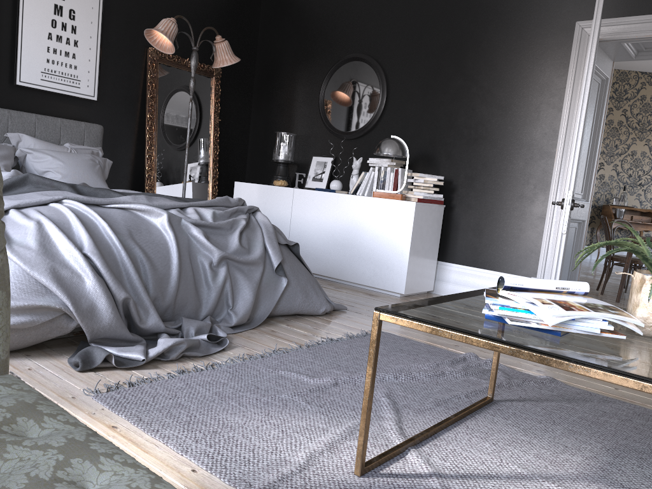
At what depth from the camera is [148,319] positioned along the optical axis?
291cm

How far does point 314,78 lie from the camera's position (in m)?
6.56

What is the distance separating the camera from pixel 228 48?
5.87 m

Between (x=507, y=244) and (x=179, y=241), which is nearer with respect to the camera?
(x=179, y=241)

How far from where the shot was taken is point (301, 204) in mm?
5869

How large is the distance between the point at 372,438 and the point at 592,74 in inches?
120

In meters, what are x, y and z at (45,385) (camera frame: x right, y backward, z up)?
(-1.14, -2.30, -0.53)

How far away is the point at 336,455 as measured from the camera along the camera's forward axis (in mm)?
1959

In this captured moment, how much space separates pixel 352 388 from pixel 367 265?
279 centimetres

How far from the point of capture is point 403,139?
19.2 ft

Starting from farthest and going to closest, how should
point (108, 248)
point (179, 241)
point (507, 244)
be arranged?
point (507, 244) → point (179, 241) → point (108, 248)

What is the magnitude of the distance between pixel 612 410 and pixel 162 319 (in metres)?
2.38

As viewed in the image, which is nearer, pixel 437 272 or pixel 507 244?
pixel 507 244

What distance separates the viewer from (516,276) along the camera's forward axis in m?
5.13

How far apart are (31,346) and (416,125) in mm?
4194

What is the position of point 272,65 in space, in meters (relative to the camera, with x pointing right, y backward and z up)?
(-0.66, -6.98, 2.35)

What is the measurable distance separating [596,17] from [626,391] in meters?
2.41

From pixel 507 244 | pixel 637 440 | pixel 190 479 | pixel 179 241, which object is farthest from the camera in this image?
pixel 507 244

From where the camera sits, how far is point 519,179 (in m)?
5.09

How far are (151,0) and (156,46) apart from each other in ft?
2.72

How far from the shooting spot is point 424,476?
6.16ft

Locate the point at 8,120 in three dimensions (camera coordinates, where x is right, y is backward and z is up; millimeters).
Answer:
(-2749, -4889, 1170)
